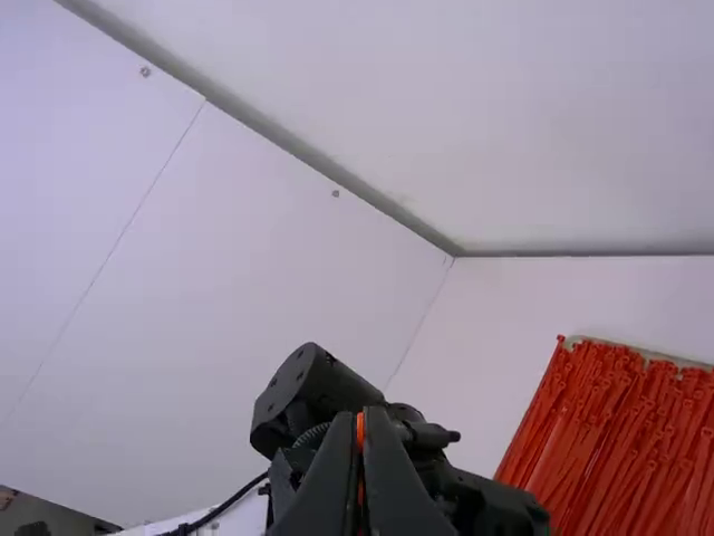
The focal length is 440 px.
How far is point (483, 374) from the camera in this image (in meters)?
0.692

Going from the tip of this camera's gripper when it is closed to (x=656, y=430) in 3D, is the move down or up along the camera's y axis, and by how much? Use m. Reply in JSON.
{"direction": "down", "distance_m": 0.114}

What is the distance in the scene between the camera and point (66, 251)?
2.510 feet

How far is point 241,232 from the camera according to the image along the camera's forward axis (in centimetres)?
85.0

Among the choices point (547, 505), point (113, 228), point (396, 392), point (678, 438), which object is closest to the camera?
point (678, 438)

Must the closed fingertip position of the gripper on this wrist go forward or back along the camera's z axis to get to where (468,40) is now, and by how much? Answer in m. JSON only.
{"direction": "forward", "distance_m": 0.315}

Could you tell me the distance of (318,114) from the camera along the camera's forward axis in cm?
73.7

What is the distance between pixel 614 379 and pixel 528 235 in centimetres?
30.9

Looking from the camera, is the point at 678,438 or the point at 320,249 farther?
the point at 320,249

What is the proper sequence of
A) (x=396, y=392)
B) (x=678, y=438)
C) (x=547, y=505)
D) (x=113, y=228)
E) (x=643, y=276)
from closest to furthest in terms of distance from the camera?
(x=678, y=438), (x=547, y=505), (x=643, y=276), (x=113, y=228), (x=396, y=392)

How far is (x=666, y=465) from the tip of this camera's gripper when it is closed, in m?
0.421

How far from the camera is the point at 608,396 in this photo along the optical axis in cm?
47.2

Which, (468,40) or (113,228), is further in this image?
(113,228)

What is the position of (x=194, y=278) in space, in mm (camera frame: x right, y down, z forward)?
(-310, 10, 827)

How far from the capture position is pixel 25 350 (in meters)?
0.751

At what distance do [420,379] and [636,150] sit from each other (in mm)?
562

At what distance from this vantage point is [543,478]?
487 mm

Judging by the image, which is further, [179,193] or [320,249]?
[320,249]

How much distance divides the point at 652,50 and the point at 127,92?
31.83 inches

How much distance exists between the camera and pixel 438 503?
198 mm

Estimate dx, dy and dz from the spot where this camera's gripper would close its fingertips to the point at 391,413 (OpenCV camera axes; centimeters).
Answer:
(2.0, 5.6, 18.9)

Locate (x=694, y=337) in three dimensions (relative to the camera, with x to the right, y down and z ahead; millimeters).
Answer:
(337, 65, 434)

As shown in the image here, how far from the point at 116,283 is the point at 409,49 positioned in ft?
2.110

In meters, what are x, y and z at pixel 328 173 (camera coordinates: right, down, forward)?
(-0.063, -0.208, 0.917)

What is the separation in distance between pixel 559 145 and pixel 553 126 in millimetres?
31

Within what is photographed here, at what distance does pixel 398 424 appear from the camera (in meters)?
0.271

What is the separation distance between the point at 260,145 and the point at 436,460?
739mm
